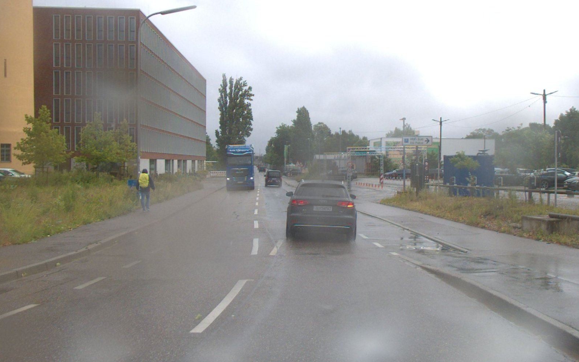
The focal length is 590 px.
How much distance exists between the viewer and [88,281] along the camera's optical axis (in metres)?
8.68

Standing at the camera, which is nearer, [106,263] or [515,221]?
[106,263]

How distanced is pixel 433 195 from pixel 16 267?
22301mm

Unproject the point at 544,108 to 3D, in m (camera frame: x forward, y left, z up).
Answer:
(53.09, -23.51, 6.33)

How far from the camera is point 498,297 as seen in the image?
720 cm

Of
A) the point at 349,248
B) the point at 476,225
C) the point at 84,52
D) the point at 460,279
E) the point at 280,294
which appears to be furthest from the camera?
the point at 84,52

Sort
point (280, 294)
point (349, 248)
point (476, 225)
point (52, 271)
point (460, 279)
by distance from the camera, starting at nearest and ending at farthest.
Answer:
point (280, 294) < point (460, 279) < point (52, 271) < point (349, 248) < point (476, 225)

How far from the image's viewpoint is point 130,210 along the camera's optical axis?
971 inches

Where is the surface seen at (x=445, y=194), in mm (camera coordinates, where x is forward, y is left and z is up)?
(28386, -7601, -605)

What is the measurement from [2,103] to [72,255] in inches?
2294

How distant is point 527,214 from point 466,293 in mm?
9811

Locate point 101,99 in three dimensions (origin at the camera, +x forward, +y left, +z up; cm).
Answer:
(7711, 2423, 1003)

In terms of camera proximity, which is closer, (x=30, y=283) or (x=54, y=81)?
(x=30, y=283)

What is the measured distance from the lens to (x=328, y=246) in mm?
13346

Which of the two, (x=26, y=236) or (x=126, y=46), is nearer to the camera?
(x=26, y=236)

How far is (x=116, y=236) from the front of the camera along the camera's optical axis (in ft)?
49.6

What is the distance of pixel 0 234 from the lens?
1337 cm

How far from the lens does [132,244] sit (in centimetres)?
1381

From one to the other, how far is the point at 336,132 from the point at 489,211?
12.2 metres

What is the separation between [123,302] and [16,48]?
64964 mm

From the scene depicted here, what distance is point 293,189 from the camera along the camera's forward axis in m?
14.0

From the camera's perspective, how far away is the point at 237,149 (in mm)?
54002

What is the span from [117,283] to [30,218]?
824cm
